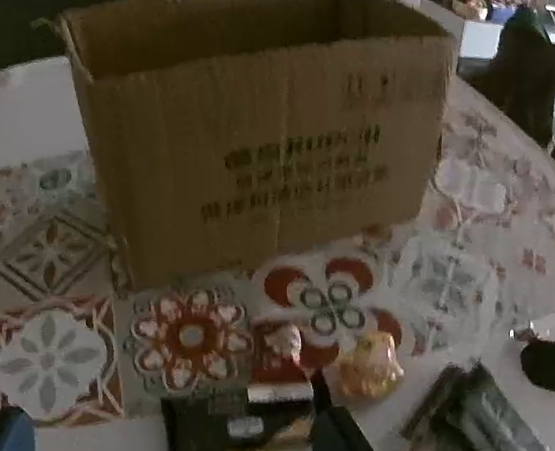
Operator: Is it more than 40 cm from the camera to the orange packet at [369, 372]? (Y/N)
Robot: N
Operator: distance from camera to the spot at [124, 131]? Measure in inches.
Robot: 8.9 in
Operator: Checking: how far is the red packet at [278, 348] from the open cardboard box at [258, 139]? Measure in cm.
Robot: 11.3 cm
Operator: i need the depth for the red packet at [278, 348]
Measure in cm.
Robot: 25.2 cm
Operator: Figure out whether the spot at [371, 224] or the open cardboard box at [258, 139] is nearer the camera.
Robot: the open cardboard box at [258, 139]
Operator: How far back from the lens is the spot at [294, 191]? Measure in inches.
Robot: 11.9 in
